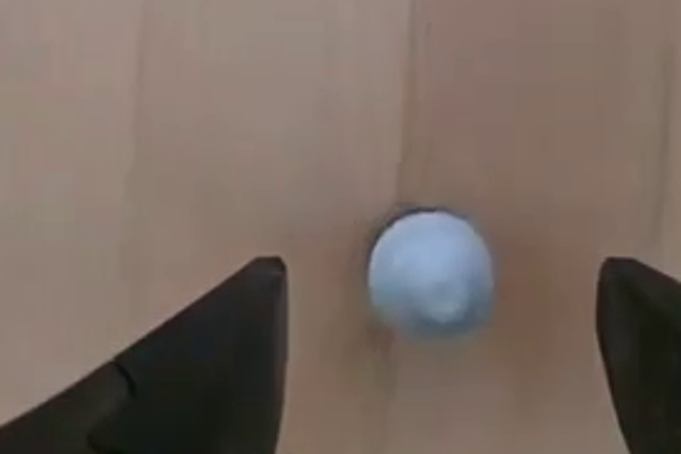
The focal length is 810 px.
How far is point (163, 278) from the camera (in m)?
0.143
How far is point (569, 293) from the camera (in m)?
0.144
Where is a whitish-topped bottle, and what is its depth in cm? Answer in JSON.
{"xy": [432, 273], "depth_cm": 11.7}
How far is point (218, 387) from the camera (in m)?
0.078
